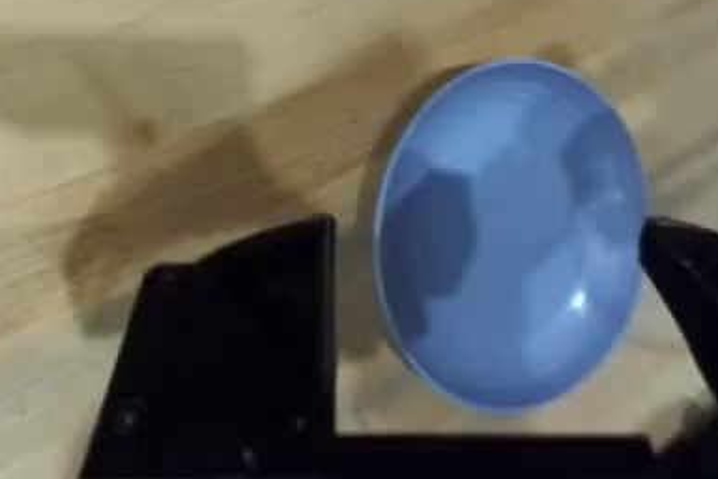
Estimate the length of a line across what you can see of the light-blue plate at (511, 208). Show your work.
Actual size ~ 17.5 cm
Edges: (510, 60), (510, 408)
Size in pixels = 408 - 60 = 348 px
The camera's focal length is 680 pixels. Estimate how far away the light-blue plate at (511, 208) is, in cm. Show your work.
Depth = focal length * actual size / size in pixels = 680 * 17.5 / 348 = 34.2 cm
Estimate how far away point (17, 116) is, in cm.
25.8
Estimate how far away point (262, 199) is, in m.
0.303
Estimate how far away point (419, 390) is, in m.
0.343
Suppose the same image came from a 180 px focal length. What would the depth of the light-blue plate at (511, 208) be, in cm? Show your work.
Depth = focal length * actual size / size in pixels = 180 * 17.5 / 348 = 9.1 cm
